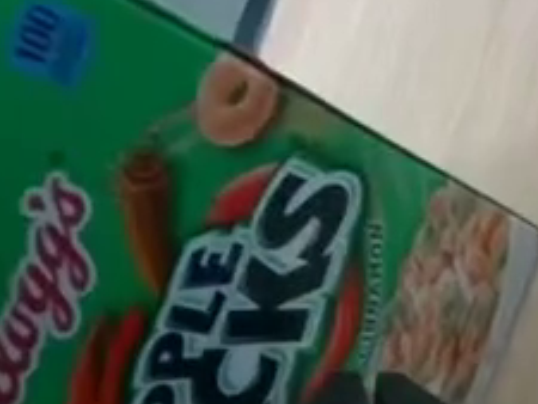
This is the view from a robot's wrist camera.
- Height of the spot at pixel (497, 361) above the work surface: 0.000 m.
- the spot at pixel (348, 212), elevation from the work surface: 0.052 m.
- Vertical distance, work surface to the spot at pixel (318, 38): 0.000 m.
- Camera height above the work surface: 0.148 m.
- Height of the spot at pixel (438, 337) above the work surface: 0.022 m.
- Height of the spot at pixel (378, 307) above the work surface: 0.040 m.
